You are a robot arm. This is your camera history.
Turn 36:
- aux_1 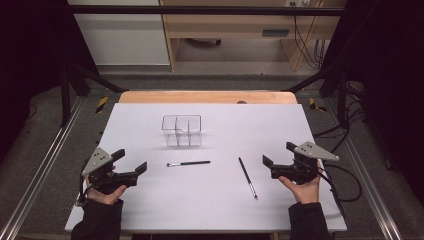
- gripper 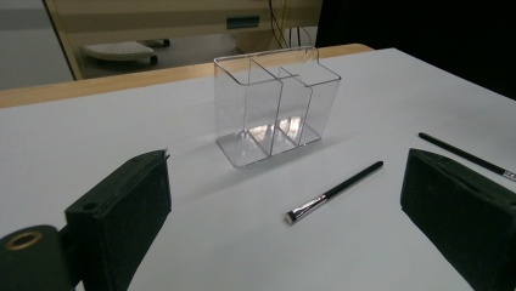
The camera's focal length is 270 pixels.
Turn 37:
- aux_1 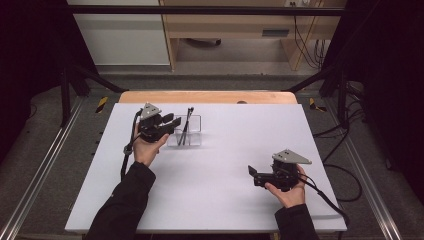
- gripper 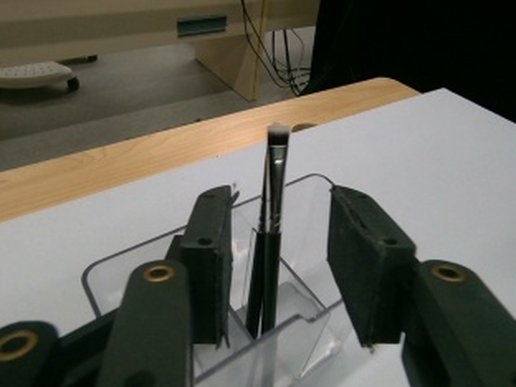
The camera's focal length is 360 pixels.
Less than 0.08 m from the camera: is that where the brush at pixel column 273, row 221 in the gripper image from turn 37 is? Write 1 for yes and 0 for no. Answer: 0
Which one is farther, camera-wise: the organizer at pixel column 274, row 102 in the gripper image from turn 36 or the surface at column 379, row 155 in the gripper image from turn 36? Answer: The surface at column 379, row 155 in the gripper image from turn 36
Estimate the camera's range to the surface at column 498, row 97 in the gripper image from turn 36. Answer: About 0.493 m
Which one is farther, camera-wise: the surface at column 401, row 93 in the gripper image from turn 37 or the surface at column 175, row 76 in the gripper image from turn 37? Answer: The surface at column 175, row 76 in the gripper image from turn 37
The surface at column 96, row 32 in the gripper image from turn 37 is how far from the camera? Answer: About 1.179 m
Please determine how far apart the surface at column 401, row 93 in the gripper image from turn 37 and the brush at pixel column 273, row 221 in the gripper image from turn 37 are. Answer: About 0.495 m
